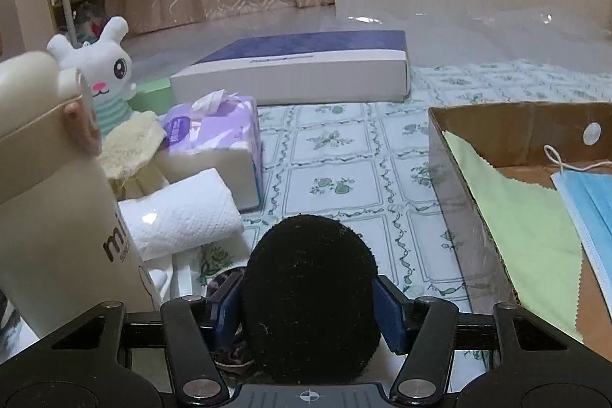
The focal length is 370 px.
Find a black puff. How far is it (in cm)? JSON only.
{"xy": [310, 328], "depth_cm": 11.4}
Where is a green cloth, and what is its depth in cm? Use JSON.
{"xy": [526, 217], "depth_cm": 24.6}
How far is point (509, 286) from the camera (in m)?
0.13
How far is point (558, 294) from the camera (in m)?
0.18
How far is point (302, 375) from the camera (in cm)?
11.1
